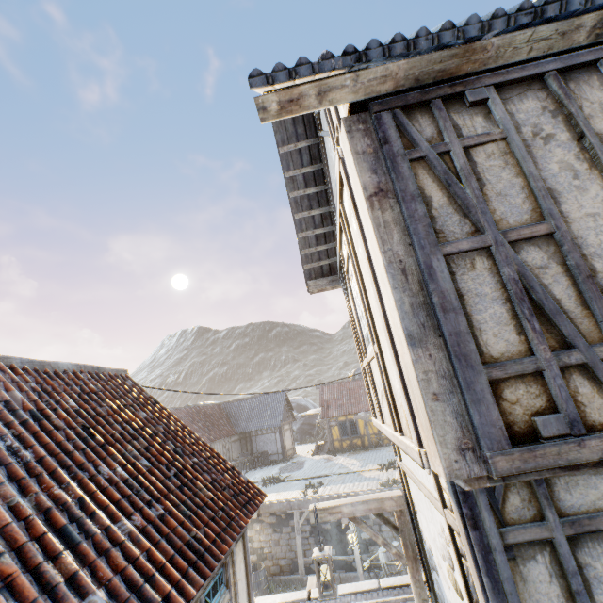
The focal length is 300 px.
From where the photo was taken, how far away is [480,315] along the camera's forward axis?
2082mm

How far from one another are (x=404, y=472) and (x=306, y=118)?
20.8ft

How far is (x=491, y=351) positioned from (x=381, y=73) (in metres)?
2.27

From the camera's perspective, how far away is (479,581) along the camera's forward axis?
2123 millimetres

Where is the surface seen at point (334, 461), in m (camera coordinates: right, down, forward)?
(2.53, 12.10, 22.84)

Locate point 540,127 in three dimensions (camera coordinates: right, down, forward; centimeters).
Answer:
(195, -142, 246)

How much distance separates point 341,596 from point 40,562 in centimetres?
761

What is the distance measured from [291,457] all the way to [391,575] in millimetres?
16946

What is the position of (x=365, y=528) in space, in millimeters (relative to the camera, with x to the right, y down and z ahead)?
(991, 3532, 4699)

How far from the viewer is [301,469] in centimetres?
2212

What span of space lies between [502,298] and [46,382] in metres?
6.27

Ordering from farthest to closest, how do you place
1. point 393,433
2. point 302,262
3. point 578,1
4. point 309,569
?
point 309,569 → point 302,262 → point 393,433 → point 578,1

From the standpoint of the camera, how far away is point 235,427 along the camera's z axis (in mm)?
28453

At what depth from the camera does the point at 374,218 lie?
244 centimetres

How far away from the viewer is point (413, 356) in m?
2.09

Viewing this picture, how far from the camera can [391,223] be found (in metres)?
2.41

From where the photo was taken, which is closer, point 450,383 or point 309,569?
point 450,383

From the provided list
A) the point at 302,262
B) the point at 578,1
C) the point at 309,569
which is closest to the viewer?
the point at 578,1

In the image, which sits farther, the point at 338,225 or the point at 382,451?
the point at 382,451

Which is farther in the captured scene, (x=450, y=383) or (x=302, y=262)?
(x=302, y=262)

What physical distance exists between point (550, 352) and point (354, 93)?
243 centimetres

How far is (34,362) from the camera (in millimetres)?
4988

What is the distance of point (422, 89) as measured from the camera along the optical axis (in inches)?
105
